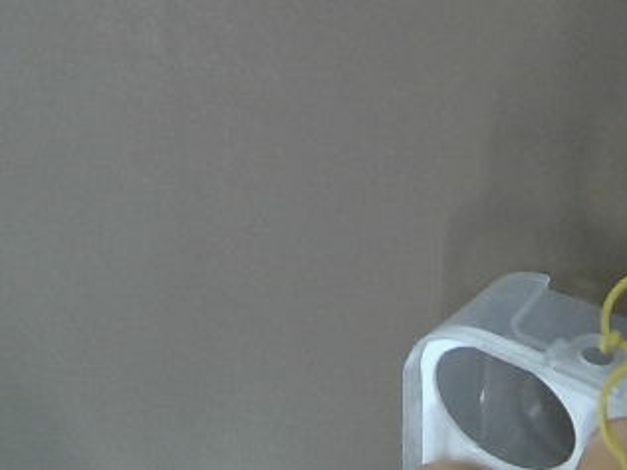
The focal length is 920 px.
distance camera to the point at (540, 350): 0.23m
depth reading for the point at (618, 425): 0.22m
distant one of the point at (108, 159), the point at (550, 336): the point at (108, 159)
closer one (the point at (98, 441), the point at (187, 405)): the point at (187, 405)
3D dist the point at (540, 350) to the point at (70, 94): 0.23m
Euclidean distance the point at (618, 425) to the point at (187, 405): 0.24m
